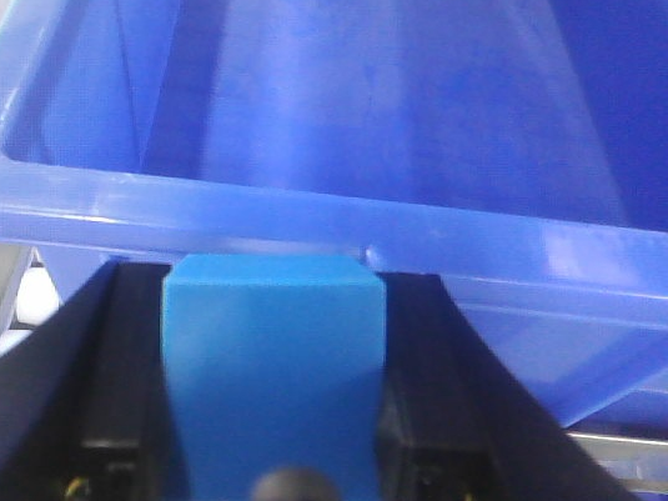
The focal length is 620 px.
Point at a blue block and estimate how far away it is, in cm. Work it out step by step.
Pixel: (275, 340)
Edge pixels: (167, 378), (379, 379)
Apparent size = √((379 − 167)² + (379 − 378)²) = 212 px
Real size ≈ 3.2 cm
Depth = focal length × real size / apparent size = 620 × 3.2 / 212 = 9.4 cm
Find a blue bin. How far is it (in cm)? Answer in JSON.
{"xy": [402, 88], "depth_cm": 45.0}
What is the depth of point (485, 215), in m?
0.182
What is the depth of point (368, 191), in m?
0.388
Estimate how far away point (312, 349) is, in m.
0.093
